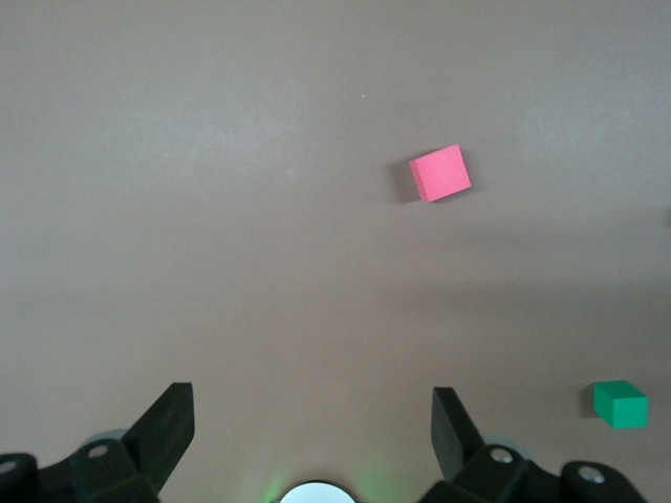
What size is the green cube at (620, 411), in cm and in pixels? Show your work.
Physical size ≈ 7.1 cm
Edge pixels: (620, 380), (620, 428)
Apparent size = 428 - 380 = 48 px
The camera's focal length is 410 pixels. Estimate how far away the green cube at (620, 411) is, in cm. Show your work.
Distance from the camera = focal length × physical size / apparent size = 410 × 7.1 / 48 = 60.6 cm
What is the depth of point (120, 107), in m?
0.592
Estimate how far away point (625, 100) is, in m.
0.564
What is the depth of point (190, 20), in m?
0.566
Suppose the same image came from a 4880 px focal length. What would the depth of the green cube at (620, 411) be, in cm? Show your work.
Distance from the camera = focal length × physical size / apparent size = 4880 × 7.1 / 48 = 721.8 cm
